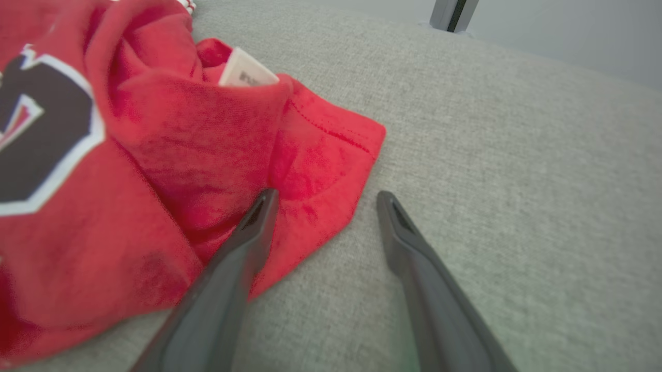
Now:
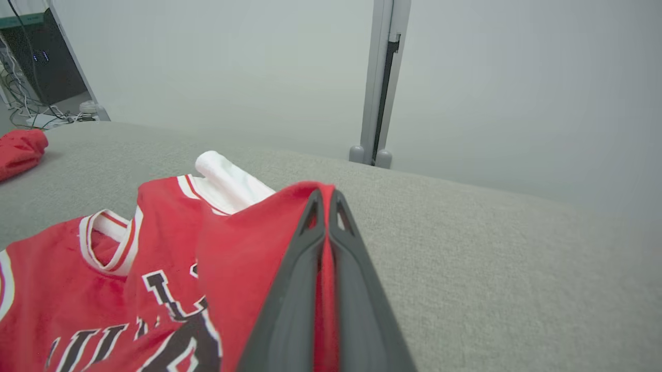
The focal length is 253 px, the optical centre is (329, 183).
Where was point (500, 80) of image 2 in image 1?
out of view
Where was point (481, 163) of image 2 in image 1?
[604, 64]
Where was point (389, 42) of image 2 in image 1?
out of view
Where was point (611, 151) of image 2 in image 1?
out of view
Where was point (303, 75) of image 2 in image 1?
out of view
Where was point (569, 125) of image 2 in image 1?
out of view
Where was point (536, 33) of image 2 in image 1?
out of view
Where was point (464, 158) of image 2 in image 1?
[581, 54]
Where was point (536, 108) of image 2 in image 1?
out of view
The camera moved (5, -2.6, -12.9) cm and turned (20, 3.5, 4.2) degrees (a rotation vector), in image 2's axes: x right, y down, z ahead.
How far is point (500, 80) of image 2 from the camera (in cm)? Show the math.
In image 1: out of view, so can't triangulate
Estimated depth ~ 47.1 cm
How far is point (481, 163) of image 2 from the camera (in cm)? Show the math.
In image 1: (604, 64)
Lens distortion: too large to triangulate
Estimated depth ~ 56.8 cm
